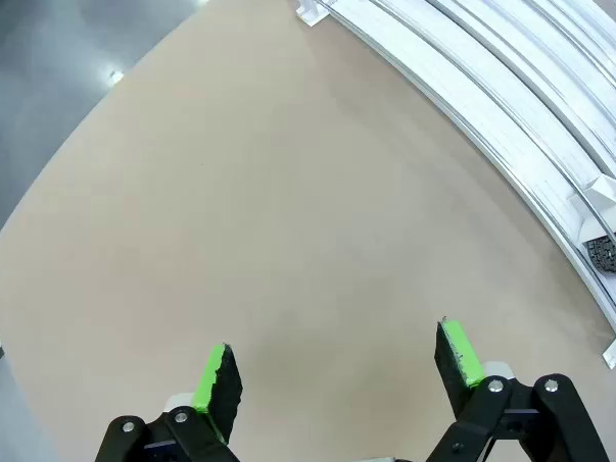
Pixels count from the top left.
Question: camera to the point at 352,195 distance pls
Answer: The point at 352,195 sits about 25.4 cm away.

Question: Between the rack at pixel 508,97 and the point at 14,144, which is further from where the shot was taken?
Answer: The more distant is the point at 14,144.

Question: Along the viewing direction, how far away is the point at 184,374?
Answer: Close to 26.3 cm.

Question: Estimate depth: the point at 26,164.
Answer: Around 155.2 cm.

Question: Which is more close to camera, the point at 196,66 or the point at 164,16?
Answer: Looks like the point at 196,66.

Question: What is the Euclidean distance between the point at 184,374 and the rack at pixel 508,97?
Answer: Best guess: 32.6 cm.

Question: For this image, determine the depth of the point at 97,73.
Answer: It's 154.5 cm away.

